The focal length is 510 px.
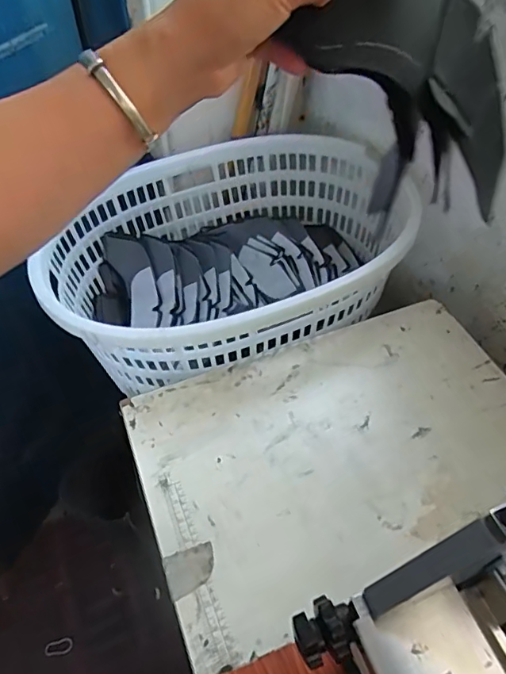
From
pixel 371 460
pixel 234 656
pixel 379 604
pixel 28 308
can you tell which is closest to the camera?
pixel 379 604

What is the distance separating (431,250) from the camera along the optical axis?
3.166 ft

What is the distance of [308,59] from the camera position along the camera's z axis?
328 mm

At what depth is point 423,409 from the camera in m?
0.720

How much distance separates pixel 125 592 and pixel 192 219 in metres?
0.900

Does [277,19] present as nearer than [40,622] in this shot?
Yes

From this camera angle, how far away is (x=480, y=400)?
0.727m

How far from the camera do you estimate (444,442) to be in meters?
0.685

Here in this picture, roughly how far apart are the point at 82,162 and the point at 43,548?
1225 mm

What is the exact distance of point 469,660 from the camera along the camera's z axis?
14.21 inches

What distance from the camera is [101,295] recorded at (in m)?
1.001

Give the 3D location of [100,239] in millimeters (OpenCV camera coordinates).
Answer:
(-297, -189, 984)

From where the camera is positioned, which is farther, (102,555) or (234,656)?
(102,555)

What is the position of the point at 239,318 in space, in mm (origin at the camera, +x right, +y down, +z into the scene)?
(-19, -25, 690)

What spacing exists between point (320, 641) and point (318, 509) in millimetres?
242

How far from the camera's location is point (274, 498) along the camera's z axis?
2.106 feet

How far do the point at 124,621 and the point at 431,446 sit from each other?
3.001 ft

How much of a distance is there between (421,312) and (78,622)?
106.0 centimetres

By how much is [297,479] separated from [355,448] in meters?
0.092

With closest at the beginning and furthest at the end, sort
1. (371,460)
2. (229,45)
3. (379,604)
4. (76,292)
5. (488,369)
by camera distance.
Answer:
(229,45), (379,604), (371,460), (488,369), (76,292)

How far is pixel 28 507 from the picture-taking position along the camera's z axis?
1.208 m

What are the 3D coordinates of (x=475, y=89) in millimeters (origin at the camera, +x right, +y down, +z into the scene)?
(171, -190, 388)
